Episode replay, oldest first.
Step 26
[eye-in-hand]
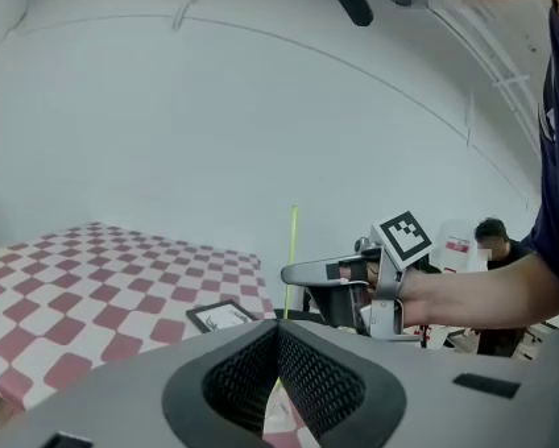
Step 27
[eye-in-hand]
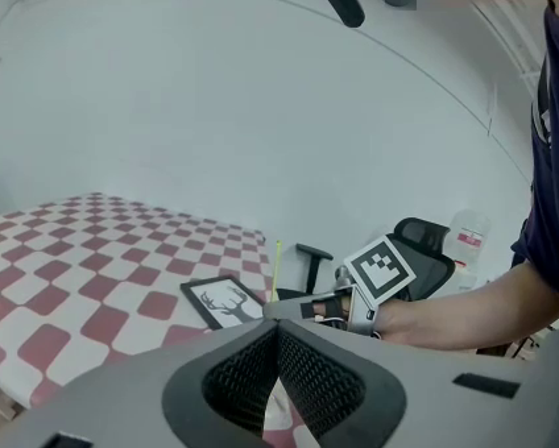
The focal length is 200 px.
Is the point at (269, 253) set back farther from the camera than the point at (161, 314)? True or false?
true
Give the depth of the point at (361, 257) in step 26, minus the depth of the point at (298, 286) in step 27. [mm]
-1028
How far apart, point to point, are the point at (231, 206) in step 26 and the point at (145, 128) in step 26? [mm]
667
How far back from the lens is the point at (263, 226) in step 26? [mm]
1142
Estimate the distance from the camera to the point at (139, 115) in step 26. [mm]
898
